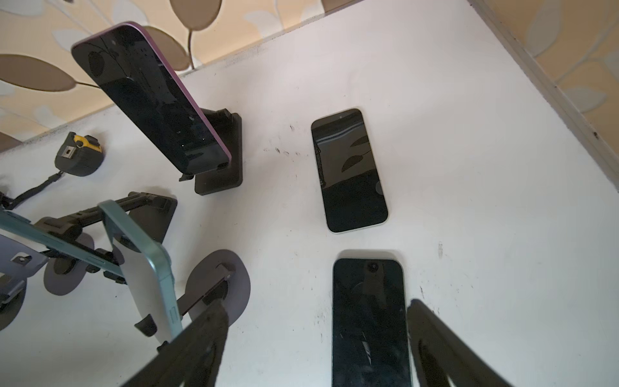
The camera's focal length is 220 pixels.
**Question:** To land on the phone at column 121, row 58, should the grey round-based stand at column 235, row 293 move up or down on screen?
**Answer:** Up.

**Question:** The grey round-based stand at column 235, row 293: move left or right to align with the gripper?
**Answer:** Right.

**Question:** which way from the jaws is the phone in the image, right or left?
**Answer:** Left.

